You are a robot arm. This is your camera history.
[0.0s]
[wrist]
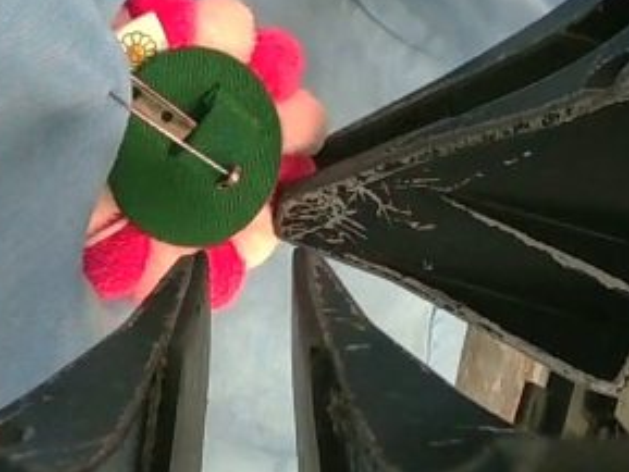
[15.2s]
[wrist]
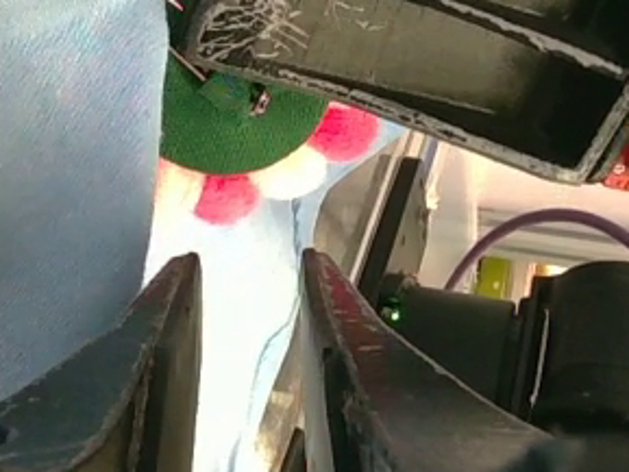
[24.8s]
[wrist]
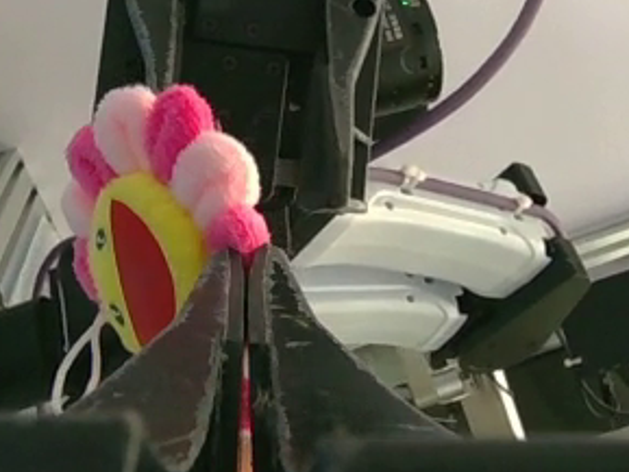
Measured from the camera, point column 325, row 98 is 22.8 cm away.
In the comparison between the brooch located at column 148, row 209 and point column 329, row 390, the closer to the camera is point column 329, row 390.
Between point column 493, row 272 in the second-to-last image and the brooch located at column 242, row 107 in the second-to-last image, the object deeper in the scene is point column 493, row 272 in the second-to-last image.
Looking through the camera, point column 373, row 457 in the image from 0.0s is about 6.5 cm away.
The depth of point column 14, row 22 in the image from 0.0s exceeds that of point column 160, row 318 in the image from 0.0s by 3.0 cm.
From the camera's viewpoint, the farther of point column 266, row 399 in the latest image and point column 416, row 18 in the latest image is point column 416, row 18 in the latest image.
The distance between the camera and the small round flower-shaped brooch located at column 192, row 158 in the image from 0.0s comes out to 16.9 cm.
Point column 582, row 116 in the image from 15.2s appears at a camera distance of 16.4 cm.
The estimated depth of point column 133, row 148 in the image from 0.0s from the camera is 16.4 cm.
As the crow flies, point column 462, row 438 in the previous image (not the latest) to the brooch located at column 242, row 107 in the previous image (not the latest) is 10.2 cm.
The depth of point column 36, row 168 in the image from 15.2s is 13.2 cm.
